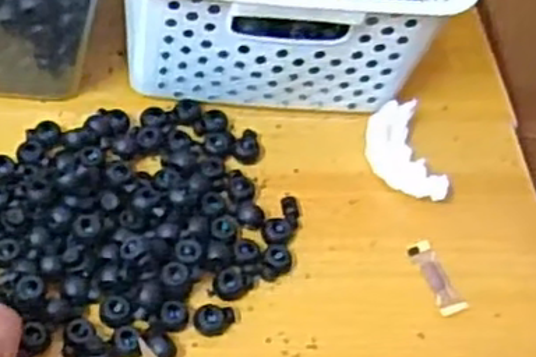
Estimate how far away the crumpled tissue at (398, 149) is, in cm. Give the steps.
Opposite edges: (391, 100), (432, 202)
Physical size: about 6.8 cm
Size in pixels = sqrt((432 - 391)^2 + (202 - 100)^2) = 110 px
Focal length: about 880 px
Distance = focal length * physical size / size in pixels = 880 * 6.8 / 110 = 54.4 cm
